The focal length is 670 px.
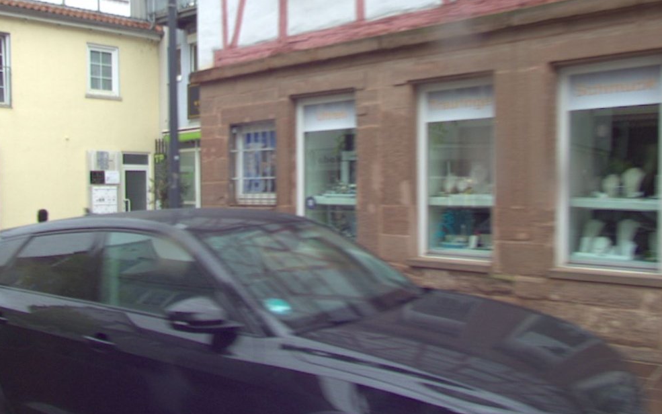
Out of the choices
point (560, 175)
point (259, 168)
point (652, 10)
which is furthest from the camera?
point (259, 168)

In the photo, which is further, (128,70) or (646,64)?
(128,70)

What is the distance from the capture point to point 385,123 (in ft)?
23.3

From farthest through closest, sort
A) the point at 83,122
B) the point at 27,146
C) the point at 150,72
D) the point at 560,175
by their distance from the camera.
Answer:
the point at 150,72
the point at 83,122
the point at 27,146
the point at 560,175

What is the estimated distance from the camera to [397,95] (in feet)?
22.9

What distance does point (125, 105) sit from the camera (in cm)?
1918

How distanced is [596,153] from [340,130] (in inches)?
114

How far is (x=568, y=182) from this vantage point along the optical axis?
6.22 metres

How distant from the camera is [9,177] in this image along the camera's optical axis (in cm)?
1665

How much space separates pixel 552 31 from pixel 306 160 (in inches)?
118

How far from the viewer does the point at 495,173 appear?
21.4ft

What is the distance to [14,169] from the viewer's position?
16745 millimetres

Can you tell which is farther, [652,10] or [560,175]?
[560,175]

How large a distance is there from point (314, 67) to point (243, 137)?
1.47m

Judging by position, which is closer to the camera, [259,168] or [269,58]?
[269,58]

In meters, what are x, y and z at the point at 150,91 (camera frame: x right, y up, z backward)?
(-5.48, 3.43, -19.83)

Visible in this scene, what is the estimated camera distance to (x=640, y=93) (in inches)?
230

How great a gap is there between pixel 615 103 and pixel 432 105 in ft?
5.46

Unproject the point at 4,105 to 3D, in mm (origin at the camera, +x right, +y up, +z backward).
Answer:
(-8560, 2600, -16613)

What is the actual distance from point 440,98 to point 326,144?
5.90 feet

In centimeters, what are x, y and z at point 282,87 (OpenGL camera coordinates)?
(-58, 136, -785)

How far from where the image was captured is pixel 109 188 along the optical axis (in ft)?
61.1

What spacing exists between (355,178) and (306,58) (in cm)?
152
